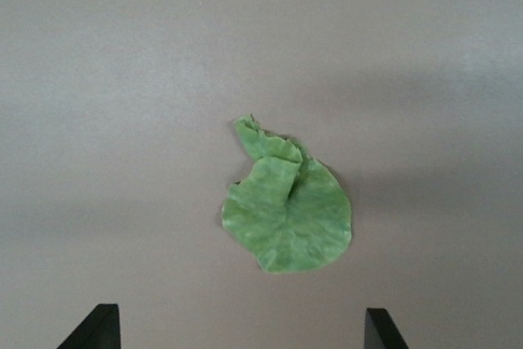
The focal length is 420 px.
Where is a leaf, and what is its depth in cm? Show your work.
Location: (288, 211)
Edge pixels: (235, 238), (317, 160)
Size in pixels = sqrt((317 - 235)^2 + (238 - 160)^2) = 113 px
Actual size: about 10.0 cm
Distance = focal length * actual size / size in pixels = 420 * 10.0 / 113 = 37.2 cm
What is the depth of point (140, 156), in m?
0.368
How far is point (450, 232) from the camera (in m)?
0.375
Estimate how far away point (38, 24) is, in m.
0.348
